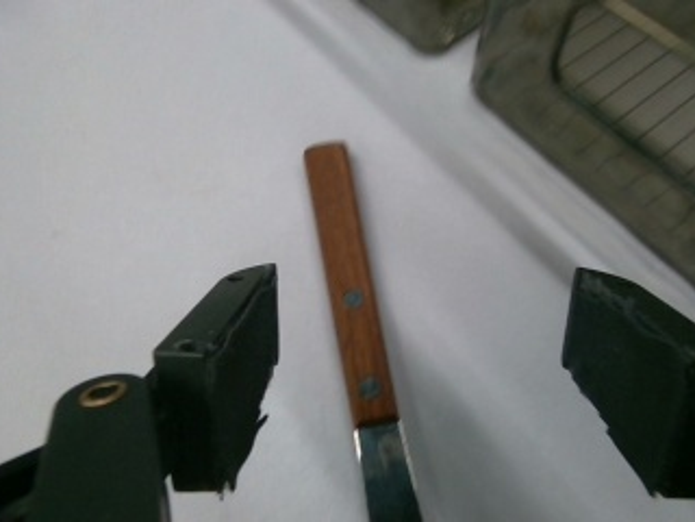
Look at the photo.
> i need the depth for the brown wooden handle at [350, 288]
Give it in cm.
14.9 cm
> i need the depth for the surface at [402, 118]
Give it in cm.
18.1 cm
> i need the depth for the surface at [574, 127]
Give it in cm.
14.4 cm
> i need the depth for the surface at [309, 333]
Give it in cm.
14.9 cm
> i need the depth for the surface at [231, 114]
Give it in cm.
19.2 cm
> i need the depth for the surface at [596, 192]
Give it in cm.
15.3 cm
